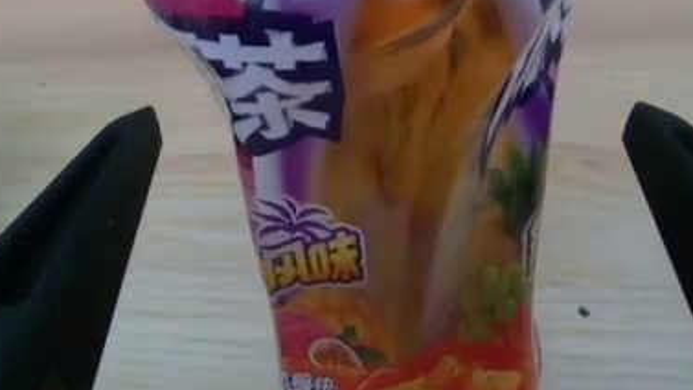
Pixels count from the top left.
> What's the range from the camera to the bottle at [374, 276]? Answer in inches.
4.1 inches.
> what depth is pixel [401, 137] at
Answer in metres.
0.084 metres.
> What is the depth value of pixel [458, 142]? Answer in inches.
3.4 inches.
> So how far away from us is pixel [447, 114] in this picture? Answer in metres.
0.083 metres.
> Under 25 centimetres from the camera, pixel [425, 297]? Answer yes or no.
Yes.
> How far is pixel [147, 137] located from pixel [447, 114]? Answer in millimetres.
60 millimetres.
